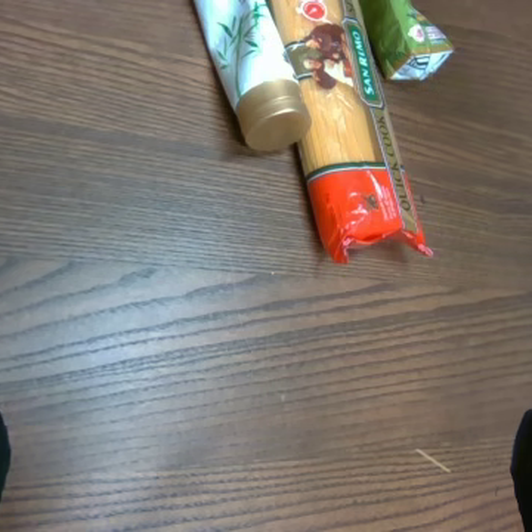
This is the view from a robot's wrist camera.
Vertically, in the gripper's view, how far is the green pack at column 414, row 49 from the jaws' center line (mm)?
up 61
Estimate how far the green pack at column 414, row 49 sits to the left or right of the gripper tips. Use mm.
right 130
